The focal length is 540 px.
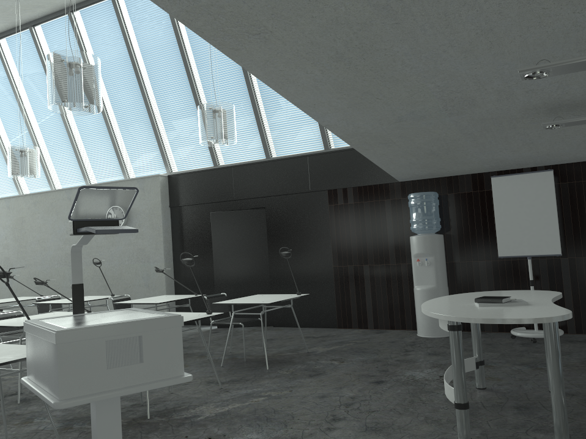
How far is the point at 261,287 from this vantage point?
8.33 m

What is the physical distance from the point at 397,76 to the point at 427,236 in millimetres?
2872

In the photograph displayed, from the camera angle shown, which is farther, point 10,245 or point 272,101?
point 10,245

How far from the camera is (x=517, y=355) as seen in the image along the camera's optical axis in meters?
5.35

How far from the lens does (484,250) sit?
674 cm

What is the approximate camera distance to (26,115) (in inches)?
404

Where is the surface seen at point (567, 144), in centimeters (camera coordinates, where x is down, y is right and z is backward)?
(-79, 288, -568)

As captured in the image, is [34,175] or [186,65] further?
[186,65]

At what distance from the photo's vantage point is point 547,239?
6.02 metres

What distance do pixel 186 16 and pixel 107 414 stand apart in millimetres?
2404

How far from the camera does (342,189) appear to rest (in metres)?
7.67

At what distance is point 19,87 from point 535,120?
9066mm

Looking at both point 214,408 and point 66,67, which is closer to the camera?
point 66,67

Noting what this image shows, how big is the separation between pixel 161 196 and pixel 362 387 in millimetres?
5611

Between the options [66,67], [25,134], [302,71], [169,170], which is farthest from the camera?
[25,134]

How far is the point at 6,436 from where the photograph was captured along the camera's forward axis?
141 inches

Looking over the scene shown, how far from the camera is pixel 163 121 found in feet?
29.2

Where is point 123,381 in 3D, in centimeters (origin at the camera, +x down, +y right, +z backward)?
(64, -67, -216)

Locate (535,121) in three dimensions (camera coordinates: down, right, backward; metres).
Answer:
(-0.91, 2.27, -5.07)

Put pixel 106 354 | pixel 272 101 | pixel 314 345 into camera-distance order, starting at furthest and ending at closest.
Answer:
pixel 272 101
pixel 314 345
pixel 106 354

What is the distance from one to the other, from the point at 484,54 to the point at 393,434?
265 centimetres

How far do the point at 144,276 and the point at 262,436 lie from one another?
20.2 feet

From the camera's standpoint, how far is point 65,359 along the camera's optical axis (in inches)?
80.0
